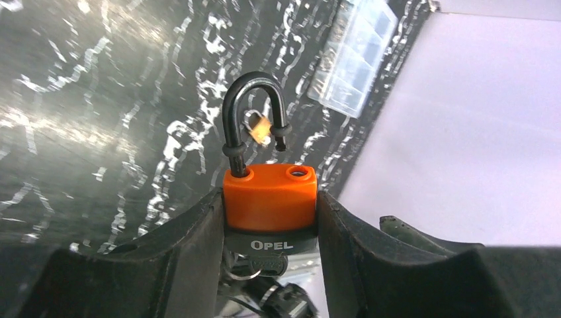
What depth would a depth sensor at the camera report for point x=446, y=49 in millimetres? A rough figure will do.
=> 742 millimeters
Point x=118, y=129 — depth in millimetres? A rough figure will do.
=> 306 millimeters
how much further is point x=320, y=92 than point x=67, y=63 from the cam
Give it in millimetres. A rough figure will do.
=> 233 millimeters
